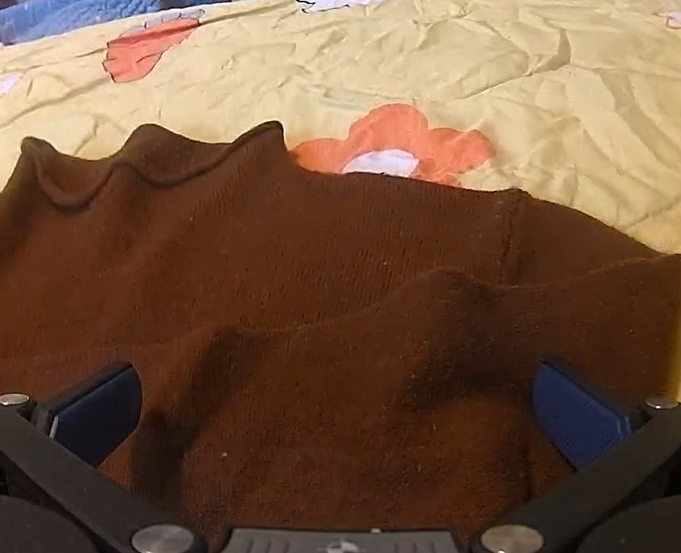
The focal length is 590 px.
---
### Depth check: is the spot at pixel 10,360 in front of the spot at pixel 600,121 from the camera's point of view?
Yes

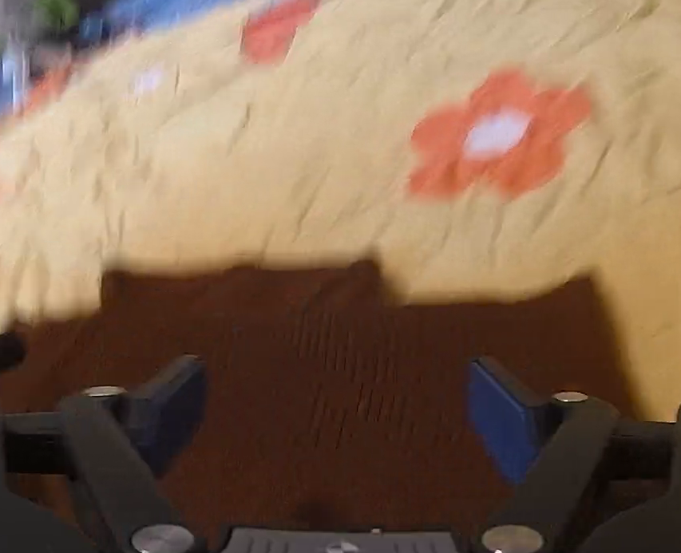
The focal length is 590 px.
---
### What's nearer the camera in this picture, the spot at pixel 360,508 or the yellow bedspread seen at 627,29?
The spot at pixel 360,508

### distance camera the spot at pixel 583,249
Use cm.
About 21.2cm

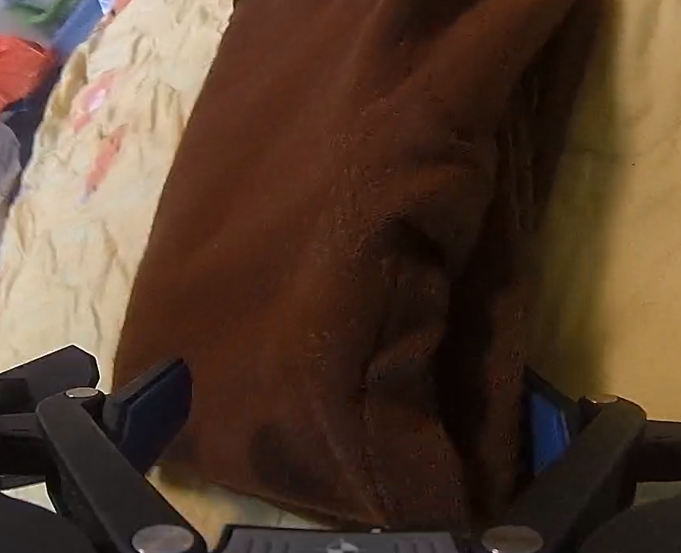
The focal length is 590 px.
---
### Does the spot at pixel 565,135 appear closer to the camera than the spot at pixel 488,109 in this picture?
No

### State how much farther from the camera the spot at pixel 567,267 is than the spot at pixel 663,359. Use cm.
About 2.8cm

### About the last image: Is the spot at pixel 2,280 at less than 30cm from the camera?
No

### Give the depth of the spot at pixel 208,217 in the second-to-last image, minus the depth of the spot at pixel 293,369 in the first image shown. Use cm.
17.7cm

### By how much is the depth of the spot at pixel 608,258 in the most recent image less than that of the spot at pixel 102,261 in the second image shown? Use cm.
21.2cm

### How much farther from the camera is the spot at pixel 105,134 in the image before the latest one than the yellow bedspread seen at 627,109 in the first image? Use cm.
26.5cm

